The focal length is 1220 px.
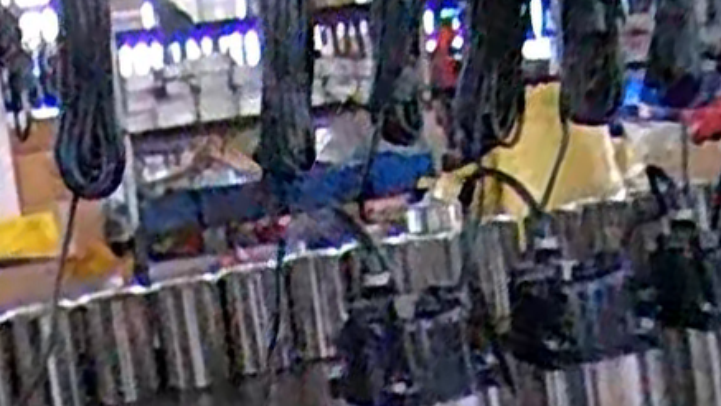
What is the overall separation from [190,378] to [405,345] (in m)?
0.785

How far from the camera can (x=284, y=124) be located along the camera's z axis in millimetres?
1133

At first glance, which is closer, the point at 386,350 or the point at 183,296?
the point at 386,350

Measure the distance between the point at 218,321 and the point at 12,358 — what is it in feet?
0.850

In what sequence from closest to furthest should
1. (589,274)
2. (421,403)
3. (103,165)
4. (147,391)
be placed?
(421,403), (589,274), (103,165), (147,391)

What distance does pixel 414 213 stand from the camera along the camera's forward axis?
1.545 meters

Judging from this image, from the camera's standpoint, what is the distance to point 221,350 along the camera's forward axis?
5.098ft

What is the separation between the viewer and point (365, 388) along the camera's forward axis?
81.5 centimetres

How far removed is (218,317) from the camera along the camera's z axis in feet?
5.126

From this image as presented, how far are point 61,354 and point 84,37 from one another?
0.613 m

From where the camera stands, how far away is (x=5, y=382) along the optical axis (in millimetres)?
1521

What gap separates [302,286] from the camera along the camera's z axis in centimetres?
161.7

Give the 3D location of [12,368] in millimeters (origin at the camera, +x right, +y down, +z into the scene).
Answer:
(-435, 206, 1523)

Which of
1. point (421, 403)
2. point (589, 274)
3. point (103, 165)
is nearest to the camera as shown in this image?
point (421, 403)

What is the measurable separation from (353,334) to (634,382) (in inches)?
7.71

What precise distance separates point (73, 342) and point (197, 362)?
16.3 cm

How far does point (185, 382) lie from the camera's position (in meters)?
1.547

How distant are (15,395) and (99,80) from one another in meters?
0.594

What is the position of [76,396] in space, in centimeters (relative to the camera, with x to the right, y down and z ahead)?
(-36.0, 24.5, 155.2)

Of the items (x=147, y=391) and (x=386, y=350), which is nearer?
(x=386, y=350)

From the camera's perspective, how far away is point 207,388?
1.545 meters

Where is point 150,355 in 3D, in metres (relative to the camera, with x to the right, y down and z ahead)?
(-0.267, 0.194, 1.557)

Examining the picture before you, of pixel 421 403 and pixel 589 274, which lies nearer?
pixel 421 403
